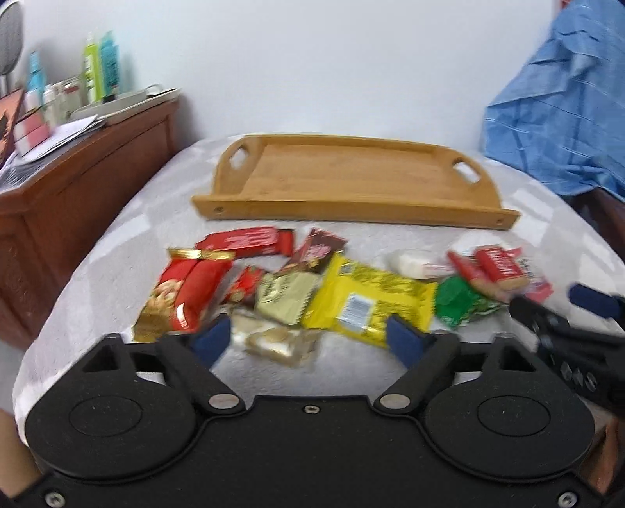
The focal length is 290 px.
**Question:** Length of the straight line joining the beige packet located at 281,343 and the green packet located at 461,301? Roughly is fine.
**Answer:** 13 centimetres

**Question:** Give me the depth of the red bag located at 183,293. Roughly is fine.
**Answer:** 19 centimetres

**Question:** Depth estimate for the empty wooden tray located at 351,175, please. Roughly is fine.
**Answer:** 39 centimetres

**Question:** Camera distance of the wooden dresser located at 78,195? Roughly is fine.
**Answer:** 30 centimetres

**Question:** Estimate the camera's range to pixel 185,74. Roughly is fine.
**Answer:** 60 centimetres

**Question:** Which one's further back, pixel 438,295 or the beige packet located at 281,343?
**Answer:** Pixel 438,295

